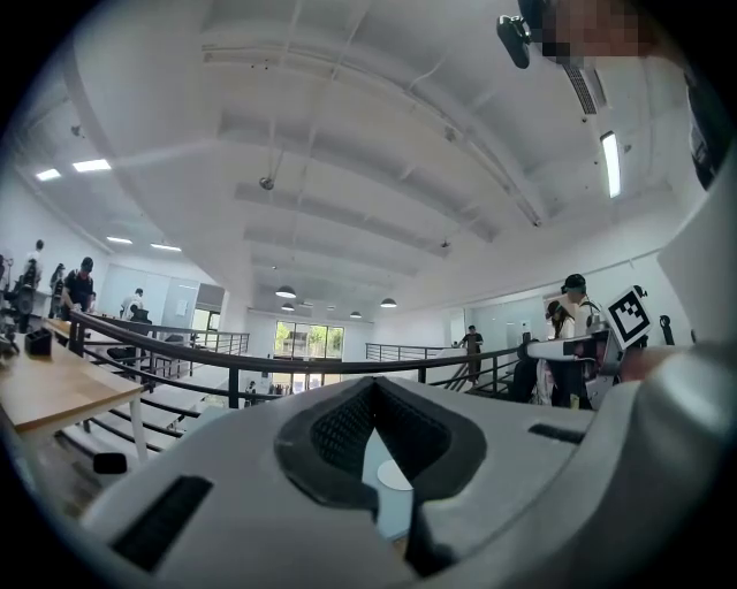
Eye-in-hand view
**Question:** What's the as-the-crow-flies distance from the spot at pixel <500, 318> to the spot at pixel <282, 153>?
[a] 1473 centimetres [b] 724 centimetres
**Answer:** [b]

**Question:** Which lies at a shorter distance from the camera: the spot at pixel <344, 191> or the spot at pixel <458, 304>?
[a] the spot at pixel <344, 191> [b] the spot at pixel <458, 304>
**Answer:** [a]

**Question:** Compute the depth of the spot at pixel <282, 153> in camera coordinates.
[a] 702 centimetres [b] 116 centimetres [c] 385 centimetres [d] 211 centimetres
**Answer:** [d]

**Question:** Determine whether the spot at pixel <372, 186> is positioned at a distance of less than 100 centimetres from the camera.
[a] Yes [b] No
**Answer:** [b]

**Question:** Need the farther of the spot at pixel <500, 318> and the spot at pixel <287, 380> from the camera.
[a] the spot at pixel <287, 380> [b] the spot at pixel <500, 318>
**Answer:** [a]

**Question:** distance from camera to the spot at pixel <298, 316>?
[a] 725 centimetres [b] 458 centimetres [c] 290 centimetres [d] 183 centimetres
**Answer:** [a]

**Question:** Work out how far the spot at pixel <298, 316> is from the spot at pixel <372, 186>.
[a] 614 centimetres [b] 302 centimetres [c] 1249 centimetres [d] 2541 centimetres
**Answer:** [a]

